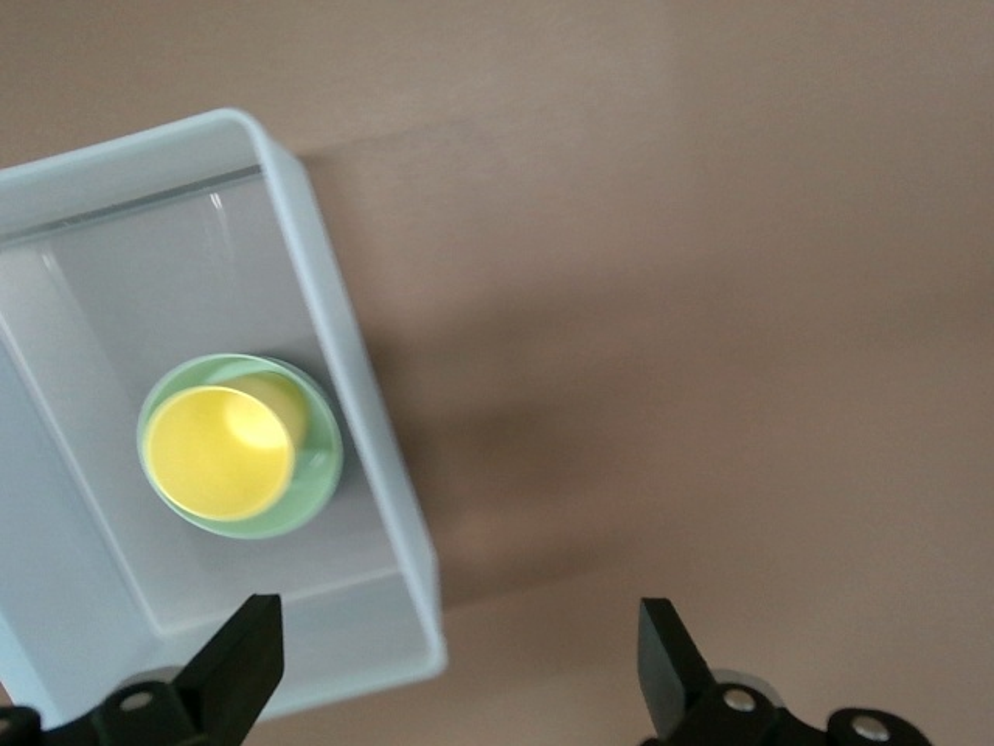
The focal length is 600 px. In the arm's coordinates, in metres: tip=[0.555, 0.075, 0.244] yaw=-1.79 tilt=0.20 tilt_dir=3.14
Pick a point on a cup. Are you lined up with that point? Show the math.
Cup: pixel (218, 451)
Going straight down, the gripper lands at: (468, 364)
Error right in the picture ≈ -0.144 m
Error up in the picture ≈ -0.026 m
Picture right, in the arm's axes = (cos(yaw), sin(yaw)) = (cos(-1.79), sin(-1.79)) = (-0.217, -0.976)
Picture up, in the arm's axes = (-sin(yaw), cos(yaw)) = (0.976, -0.217)
Move = error right · picture right + error up · picture up = -0.144 · (-0.217, -0.976) + (-0.026) · (0.976, -0.217) = (0.006, 0.146) m
Goal = tip + move = (0.555, 0.075) + (0.006, 0.146) = (0.561, 0.221) m
Distance to move = √(0.006² + 0.146²) = 0.146 m
Lined up (within 0.02 m)? 0.146 ≥ 0.02, so no
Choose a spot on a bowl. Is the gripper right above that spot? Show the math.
Bowl: pixel (322, 467)
Going straight down, the gripper lands at: (468, 364)
Error right in the picture ≈ -0.094 m
Error up in the picture ≈ -0.051 m
Picture right, in the arm's axes = (cos(yaw), sin(yaw)) = (cos(-1.79), sin(-1.79)) = (-0.217, -0.976)
Picture up, in the arm's axes = (-sin(yaw), cos(yaw)) = (0.976, -0.217)
Move = error right · picture right + error up · picture up = -0.094 · (-0.217, -0.976) + (-0.051) · (0.976, -0.217) = (-0.029, 0.103) m
Goal = tip + move = (0.555, 0.075) + (-0.029, 0.103) = (0.526, 0.178) m
Distance to move = √((-0.029)² + 0.103²) = 0.107 m
Lined up (within 0.02 m)? 0.107 ≥ 0.02, so no
